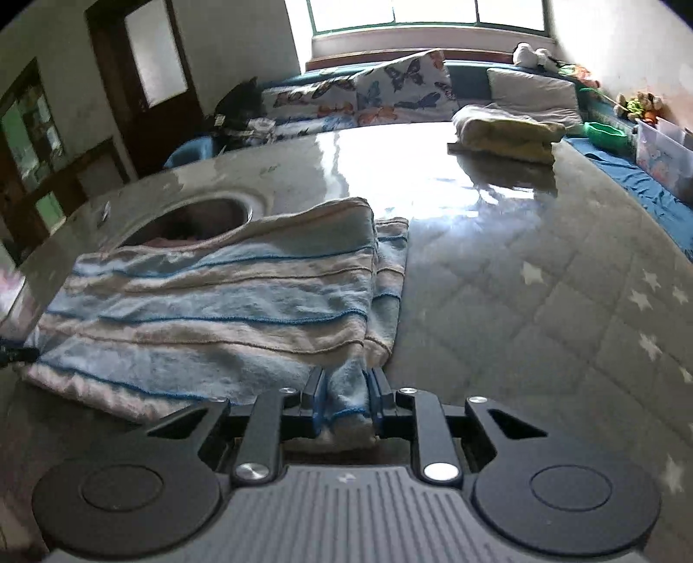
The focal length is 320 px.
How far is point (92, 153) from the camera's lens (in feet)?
6.19

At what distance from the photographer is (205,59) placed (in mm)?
1621

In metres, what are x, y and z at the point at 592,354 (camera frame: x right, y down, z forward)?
(0.158, 0.035, 0.161)

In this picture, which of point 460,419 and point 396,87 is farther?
point 396,87

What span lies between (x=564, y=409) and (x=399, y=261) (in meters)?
0.15

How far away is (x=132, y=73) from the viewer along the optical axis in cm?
179.3

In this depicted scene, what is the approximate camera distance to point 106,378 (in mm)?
165

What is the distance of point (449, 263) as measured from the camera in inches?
9.58

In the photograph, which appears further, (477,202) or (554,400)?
(477,202)

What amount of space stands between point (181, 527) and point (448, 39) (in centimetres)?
292.3

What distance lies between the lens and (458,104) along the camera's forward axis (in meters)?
1.63

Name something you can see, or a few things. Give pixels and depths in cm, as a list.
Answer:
- folded yellowish cloth [506,132]: 35.9 cm

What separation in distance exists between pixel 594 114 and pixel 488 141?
1.95m

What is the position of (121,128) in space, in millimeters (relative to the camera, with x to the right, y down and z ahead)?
(-1941, -1486, 1978)

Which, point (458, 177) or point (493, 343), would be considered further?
point (458, 177)

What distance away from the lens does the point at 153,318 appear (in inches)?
7.77

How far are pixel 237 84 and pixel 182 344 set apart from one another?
2305 mm

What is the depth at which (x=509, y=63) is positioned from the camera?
1649mm
